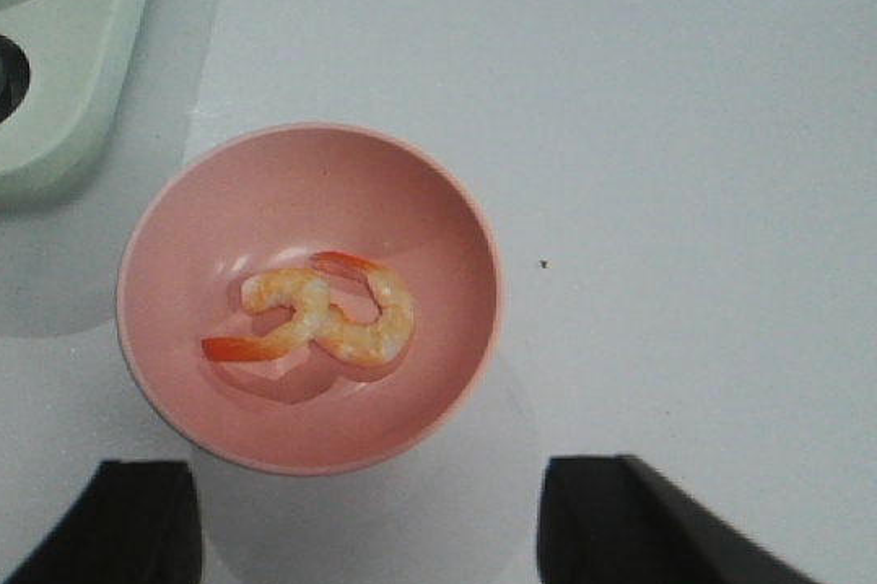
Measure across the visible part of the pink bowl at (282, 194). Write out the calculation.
True size ≈ 13.2 cm
Opposite edges: (117, 299), (498, 299)
Size in pixels = 498 - 117 = 381 px
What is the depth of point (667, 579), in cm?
8.8
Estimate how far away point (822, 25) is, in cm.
40.3
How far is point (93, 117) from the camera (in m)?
0.318
